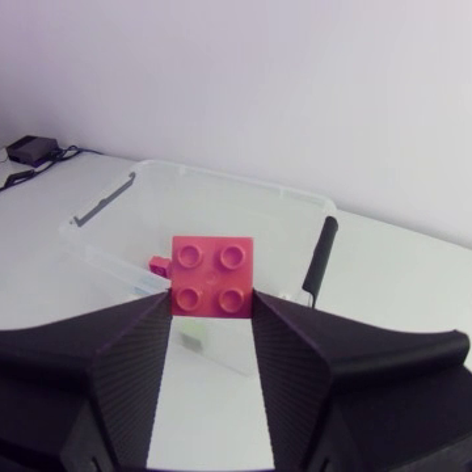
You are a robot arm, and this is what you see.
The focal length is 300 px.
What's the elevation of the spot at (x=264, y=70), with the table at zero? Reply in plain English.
It's 27.0 centimeters up.
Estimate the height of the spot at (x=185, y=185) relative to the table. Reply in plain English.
It's 15.0 centimeters up.
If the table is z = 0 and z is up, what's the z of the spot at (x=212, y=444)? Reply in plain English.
Its height is 0.0 centimeters.
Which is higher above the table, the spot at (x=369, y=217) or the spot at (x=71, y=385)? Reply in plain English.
It's the spot at (x=71, y=385).
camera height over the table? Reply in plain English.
The camera is at 37.1 centimeters.
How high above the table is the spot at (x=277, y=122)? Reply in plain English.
Its height is 16.6 centimeters.
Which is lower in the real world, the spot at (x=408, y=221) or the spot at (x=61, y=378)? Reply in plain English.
It's the spot at (x=408, y=221).
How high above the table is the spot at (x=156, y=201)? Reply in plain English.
Its height is 11.2 centimeters.
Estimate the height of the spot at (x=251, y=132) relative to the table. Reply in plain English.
It's 13.4 centimeters up.
